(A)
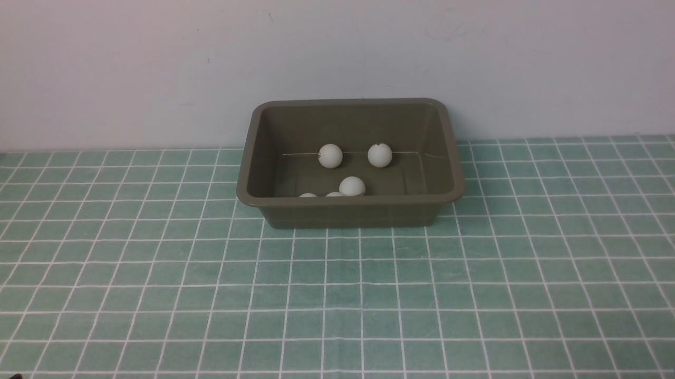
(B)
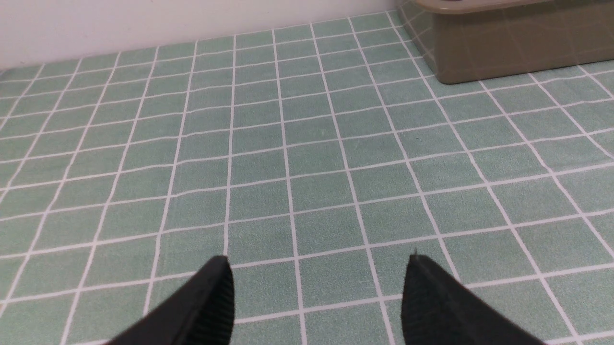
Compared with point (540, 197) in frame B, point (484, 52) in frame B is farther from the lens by 82 mm.
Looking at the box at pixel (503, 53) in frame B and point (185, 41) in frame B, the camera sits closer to the box at pixel (503, 53) in frame B.
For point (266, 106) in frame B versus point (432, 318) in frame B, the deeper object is point (266, 106) in frame B.
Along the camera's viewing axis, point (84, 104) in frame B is 460 mm out.
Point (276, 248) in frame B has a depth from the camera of 297 mm.
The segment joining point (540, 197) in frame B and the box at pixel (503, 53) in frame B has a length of 153 mm.
